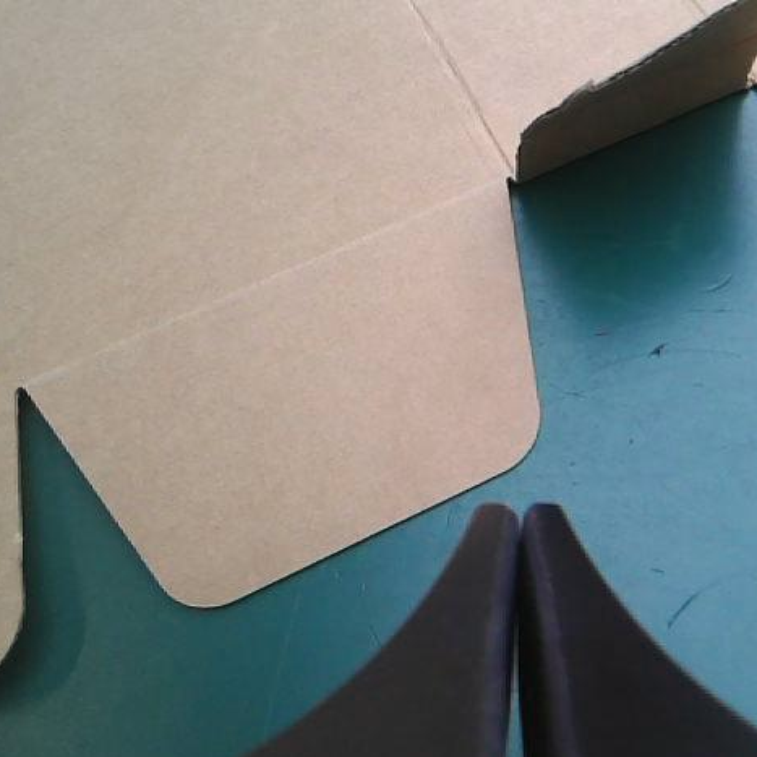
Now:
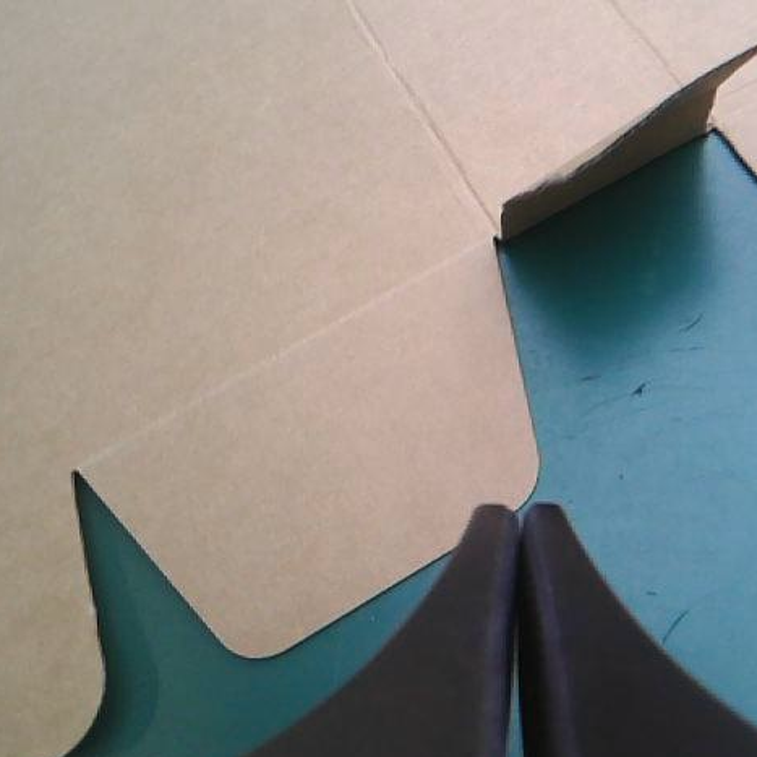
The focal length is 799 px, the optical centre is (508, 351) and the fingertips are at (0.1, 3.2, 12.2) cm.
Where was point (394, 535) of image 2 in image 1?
[371, 485]
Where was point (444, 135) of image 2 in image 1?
[462, 71]
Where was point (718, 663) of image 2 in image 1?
[732, 651]
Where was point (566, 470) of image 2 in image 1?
[570, 430]
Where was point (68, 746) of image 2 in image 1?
out of view
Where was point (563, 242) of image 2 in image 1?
[582, 190]
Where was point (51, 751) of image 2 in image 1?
out of view
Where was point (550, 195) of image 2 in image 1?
[573, 130]
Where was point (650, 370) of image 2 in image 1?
[671, 330]
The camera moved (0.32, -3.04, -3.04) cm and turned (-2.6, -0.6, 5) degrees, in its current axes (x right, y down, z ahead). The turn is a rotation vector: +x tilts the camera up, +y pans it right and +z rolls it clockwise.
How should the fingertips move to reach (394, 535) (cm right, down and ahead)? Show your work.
Same point in image 1: (371, 485)
Lens distortion: small
With the camera's turn undone = (371, 485) rotated by (2.6, 0.6, -5) degrees = (391, 459)
Parallax in y = 459 - 535 = -76 px
Pixels from centre = 459 - 351 = 108 px
Depth = (focal length * move down - pixels from centre * move ahead) / parallax = (799 * (-3.04) - 108 * (-3.04)) / (-76) = (-2428.96 - (-328.32)) / (-76) = -2100.64 / (-76) = 27.6 cm
Right of the camera = (x - centre x) * depth / focal length = (394 - 508) * 27.6 / 799 = -3.9 cm
Down from the camera = (y - centre y) * depth / focal length = (535 - 351) * 27.6 / 799 = 6.4 cm
Offset = (right, down, depth) - fingertips = (-3.9, 6.4, 27.6) - (0.1, 3.2, 12.2) = (-4.0, 3.2, 15.4) cm
Is that point where the fingertips would close? no
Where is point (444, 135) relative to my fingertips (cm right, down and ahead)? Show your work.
Same point in image 1: (462, 71)
Lens distortion: small
With the camera's turn undone = (462, 71) rotated by (2.6, 0.6, -5) degrees = (443, 35)
Parallax in y = 35 - 135 = -100 px
Pixels from centre = 35 - 351 = -316 px
Depth = (focal length * move down - pixels from centre * move ahead) / parallax = (799 * (-3.04) - (-316) * (-3.04)) / (-100) = (-2428.96 - 960.64) / (-100) = -3389.6 / (-100) = 33.9 cm
Right of the camera = (x - centre x) * depth / focal length = (444 - 508) * 33.9 / 799 = -2.7 cm
Down from the camera = (y - centre y) * depth / focal length = (135 - 351) * 33.9 / 799 = -9.2 cm
Offset = (right, down, depth) - fingertips = (-2.7, -9.2, 33.9) - (0.1, 3.2, 12.2) = (-2.8, -12.4, 21.7) cm
Is that point where the fingertips would close? no
